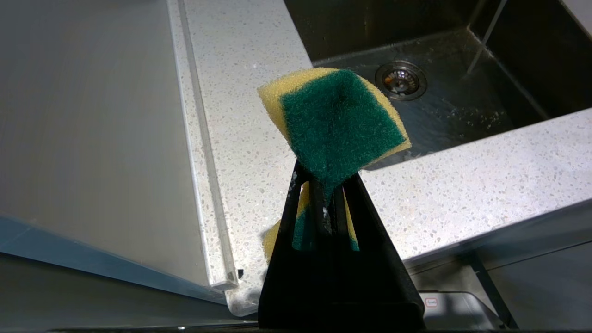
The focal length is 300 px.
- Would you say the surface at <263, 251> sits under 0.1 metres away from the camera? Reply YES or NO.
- NO
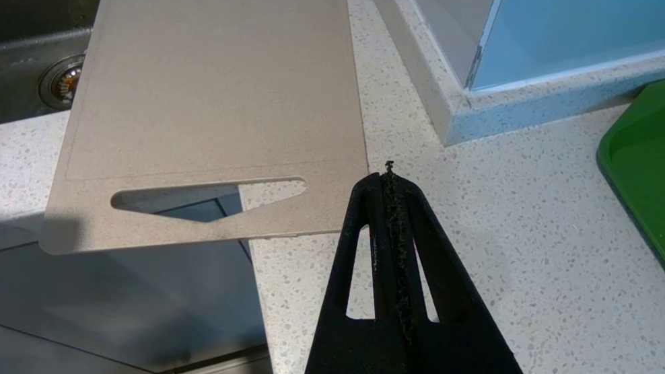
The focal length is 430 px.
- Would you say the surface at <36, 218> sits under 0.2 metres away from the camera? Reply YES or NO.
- NO
